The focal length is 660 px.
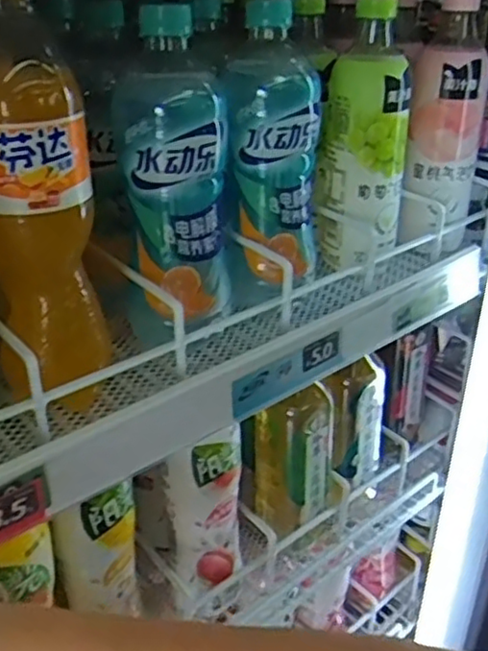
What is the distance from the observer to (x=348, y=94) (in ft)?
1.56

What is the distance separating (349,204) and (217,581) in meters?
0.32

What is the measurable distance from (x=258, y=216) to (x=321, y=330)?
0.09m

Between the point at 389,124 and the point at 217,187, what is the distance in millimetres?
159

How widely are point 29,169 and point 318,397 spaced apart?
343mm

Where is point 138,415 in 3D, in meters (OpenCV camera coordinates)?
(-0.058, 0.049, 0.369)

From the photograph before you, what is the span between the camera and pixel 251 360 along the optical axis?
0.42 metres

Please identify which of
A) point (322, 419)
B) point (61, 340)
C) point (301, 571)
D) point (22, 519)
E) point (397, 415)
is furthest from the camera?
point (397, 415)

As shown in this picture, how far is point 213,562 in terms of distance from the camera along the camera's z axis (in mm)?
548

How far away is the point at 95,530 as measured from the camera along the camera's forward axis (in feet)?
1.48

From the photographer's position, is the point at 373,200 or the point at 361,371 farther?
the point at 361,371

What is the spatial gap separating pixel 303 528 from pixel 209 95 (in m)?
0.39

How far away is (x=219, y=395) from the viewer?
1.332 ft

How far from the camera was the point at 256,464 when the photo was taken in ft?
2.02

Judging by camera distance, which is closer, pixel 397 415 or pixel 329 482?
pixel 329 482

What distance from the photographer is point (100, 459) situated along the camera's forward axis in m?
0.36

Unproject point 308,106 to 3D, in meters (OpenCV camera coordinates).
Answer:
(0.044, -0.149, 0.436)

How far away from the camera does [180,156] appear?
378 millimetres

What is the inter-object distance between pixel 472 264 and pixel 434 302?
0.185 feet

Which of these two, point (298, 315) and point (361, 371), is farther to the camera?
point (361, 371)

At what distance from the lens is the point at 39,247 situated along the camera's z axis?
0.35 meters

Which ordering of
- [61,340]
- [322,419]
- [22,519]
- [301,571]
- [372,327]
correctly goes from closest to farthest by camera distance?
[22,519] < [61,340] < [372,327] < [322,419] < [301,571]

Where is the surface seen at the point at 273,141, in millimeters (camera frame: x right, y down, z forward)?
(19, -122, 428)
